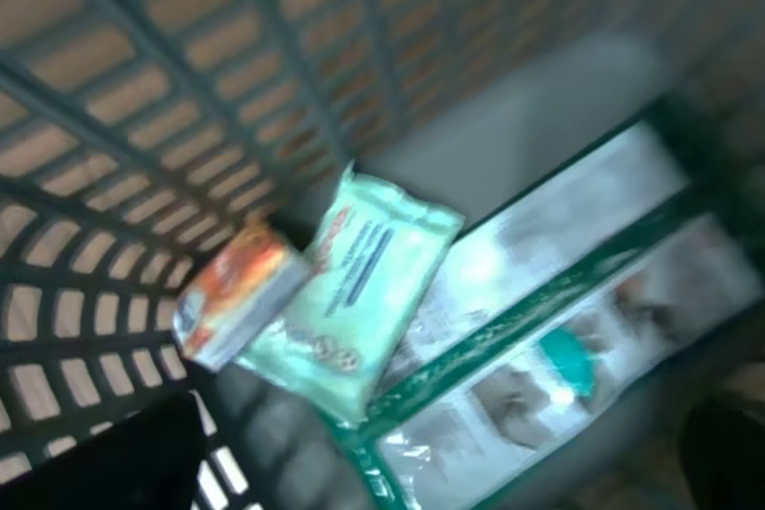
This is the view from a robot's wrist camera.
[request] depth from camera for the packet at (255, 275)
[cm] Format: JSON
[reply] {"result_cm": 26.8}
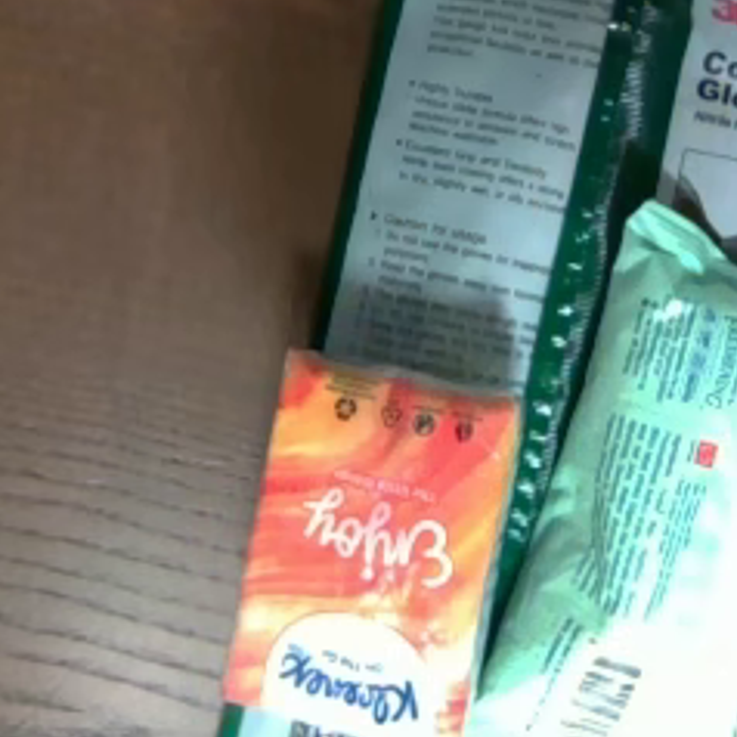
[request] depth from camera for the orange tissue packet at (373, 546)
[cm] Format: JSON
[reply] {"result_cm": 20.3}
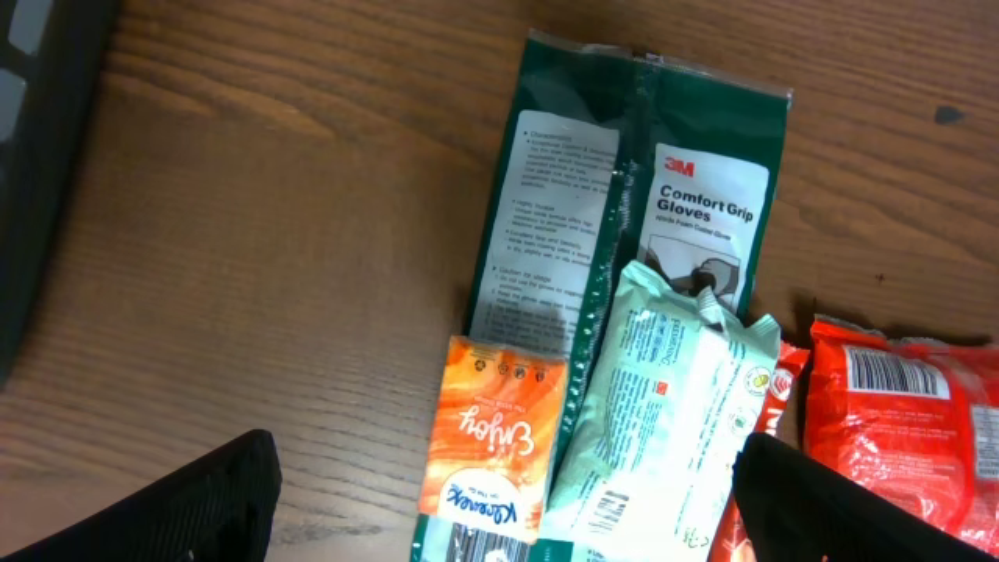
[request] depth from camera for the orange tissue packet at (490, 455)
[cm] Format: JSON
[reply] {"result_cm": 20.3}
